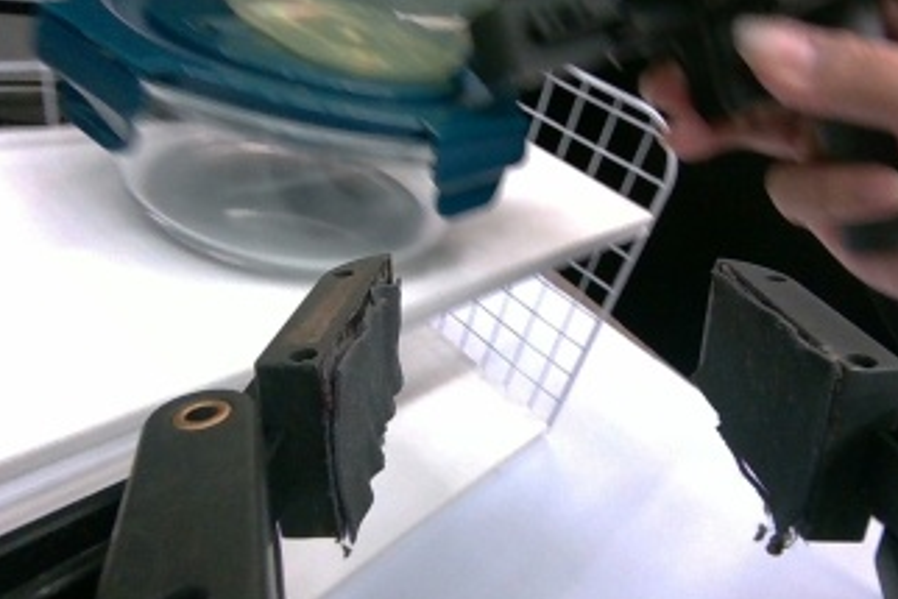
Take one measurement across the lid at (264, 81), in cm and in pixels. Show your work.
Physical size: about 13.9 cm
Endpoints: (37, 38), (525, 132)
Apparent size = sqrt((525 - 37)^2 + (132 - 38)^2) = 497 px
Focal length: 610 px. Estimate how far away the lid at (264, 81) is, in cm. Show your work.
Distance = focal length * physical size / apparent size = 610 * 13.9 / 497 = 17.1 cm
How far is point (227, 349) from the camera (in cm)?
17.2
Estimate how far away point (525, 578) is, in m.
0.365
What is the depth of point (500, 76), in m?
0.181
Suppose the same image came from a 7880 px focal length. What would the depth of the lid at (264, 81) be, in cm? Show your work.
Distance = focal length * physical size / apparent size = 7880 * 13.9 / 497 = 220.4 cm
